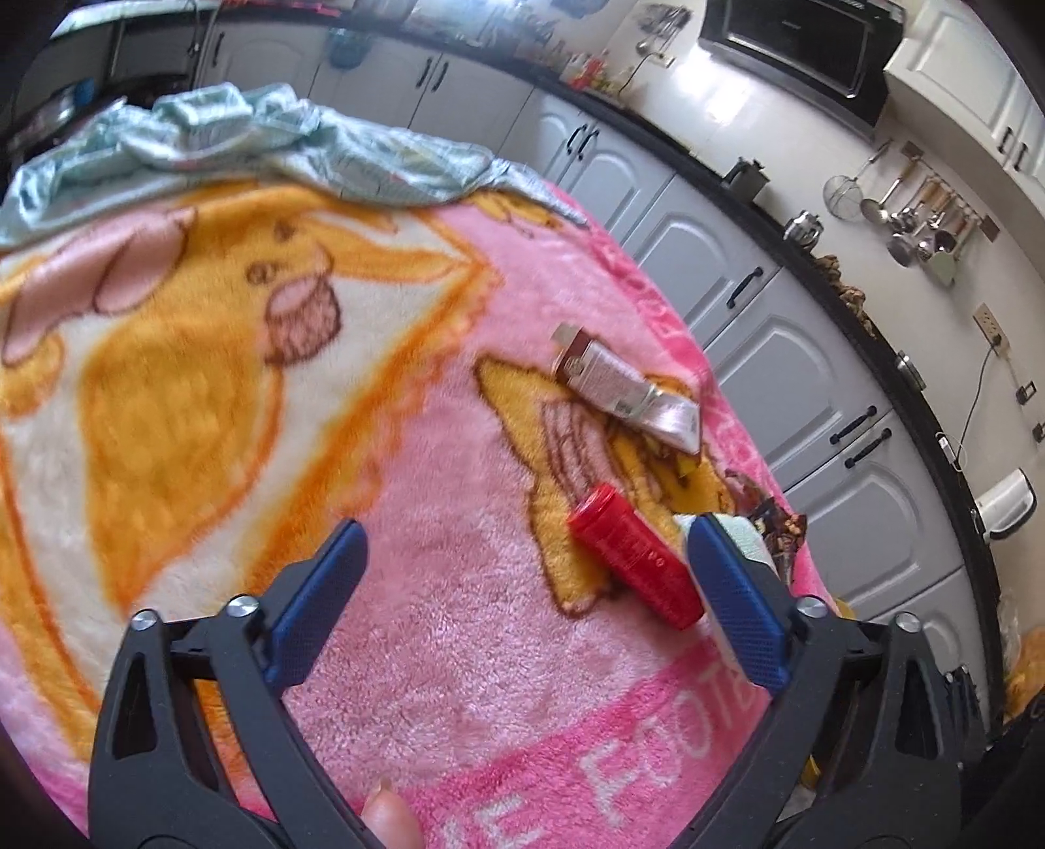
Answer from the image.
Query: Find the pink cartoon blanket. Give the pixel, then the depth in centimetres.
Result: (x=445, y=654), 14cm
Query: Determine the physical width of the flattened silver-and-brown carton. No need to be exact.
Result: 4cm.
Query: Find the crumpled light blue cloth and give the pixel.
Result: (x=262, y=144)
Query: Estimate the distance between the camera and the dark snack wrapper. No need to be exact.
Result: 26cm.
